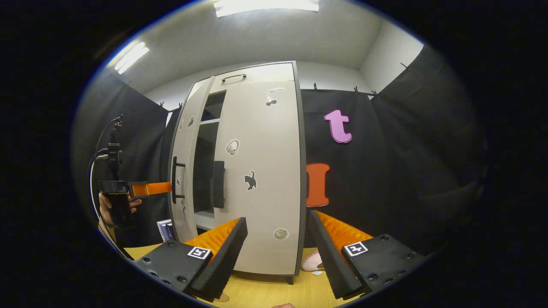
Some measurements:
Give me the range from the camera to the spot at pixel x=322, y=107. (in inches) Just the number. 37.9
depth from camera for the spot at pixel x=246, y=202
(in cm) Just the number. 39.1
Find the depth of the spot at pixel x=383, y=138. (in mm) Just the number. 781
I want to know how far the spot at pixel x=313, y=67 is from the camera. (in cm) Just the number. 163.9
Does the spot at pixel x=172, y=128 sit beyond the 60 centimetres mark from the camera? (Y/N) Y
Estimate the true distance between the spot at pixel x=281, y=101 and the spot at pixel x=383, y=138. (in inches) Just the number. 33.9
